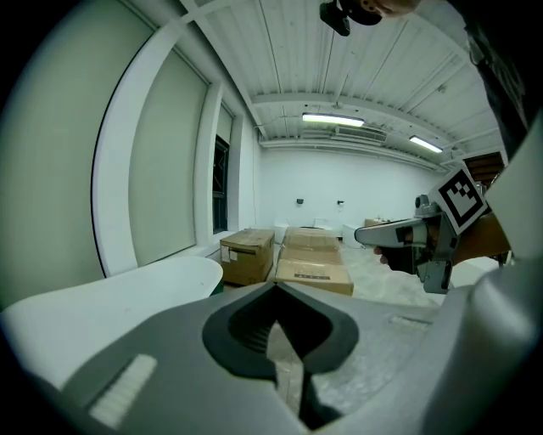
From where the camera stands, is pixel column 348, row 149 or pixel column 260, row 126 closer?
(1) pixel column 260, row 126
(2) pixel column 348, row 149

1

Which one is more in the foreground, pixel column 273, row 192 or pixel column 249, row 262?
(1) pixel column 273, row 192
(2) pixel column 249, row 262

2

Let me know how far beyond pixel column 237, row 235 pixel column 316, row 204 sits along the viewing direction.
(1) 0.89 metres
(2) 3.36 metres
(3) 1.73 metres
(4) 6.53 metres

3

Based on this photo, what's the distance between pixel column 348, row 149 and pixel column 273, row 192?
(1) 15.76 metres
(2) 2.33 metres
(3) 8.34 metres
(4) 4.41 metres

2

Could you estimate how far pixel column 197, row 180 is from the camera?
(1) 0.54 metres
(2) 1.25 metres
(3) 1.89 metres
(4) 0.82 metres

2

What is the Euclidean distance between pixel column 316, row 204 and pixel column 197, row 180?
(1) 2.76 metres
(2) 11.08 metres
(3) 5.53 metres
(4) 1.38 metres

1

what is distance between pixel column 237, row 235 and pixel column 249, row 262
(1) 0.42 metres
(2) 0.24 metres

1

